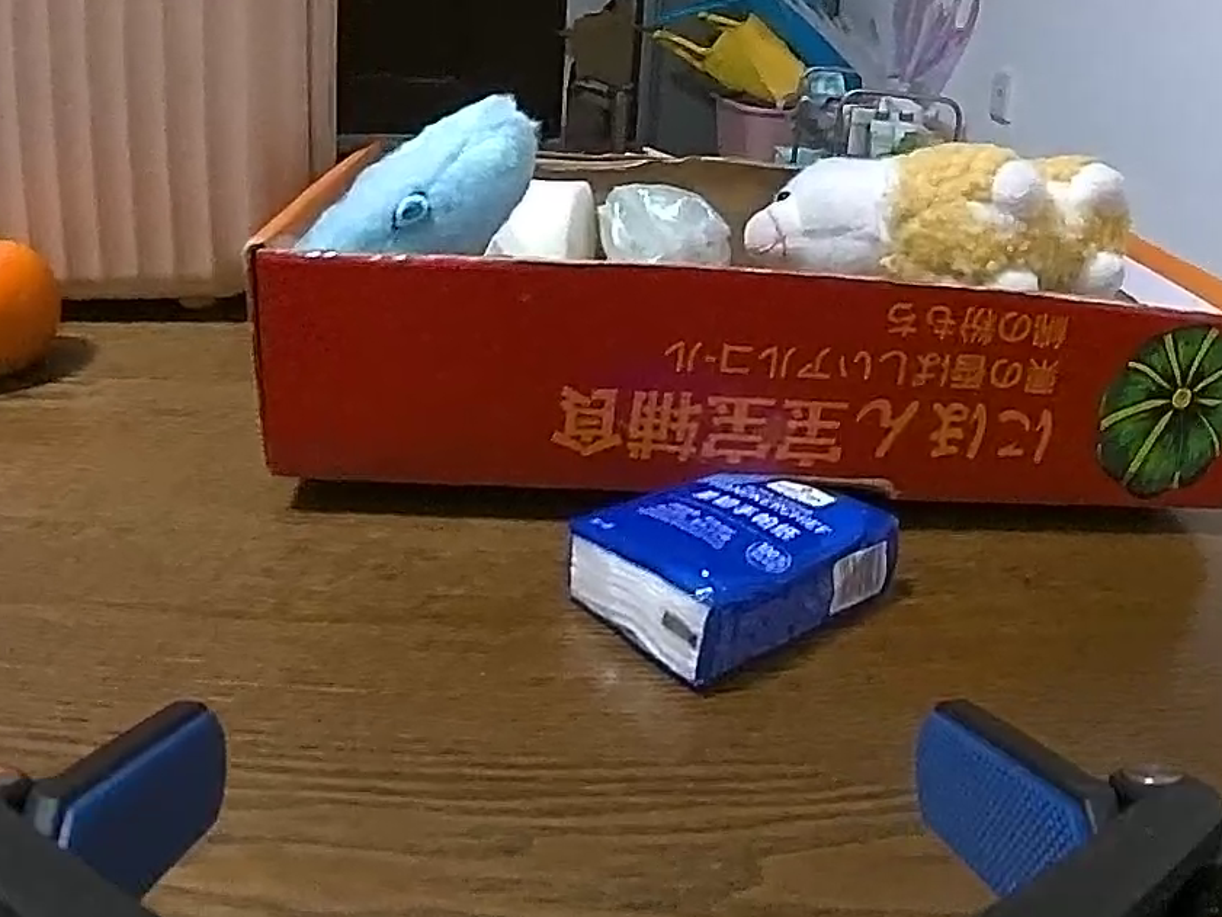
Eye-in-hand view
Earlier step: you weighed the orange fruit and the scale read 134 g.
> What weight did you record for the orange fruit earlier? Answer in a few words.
134 g
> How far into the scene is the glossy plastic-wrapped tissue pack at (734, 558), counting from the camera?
0.261 m
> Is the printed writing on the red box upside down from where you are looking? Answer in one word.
Yes
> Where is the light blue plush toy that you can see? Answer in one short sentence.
The light blue plush toy is in the red box.
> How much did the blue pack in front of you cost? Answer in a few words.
Can't tell from the photo.
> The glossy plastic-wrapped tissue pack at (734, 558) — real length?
0.086 m
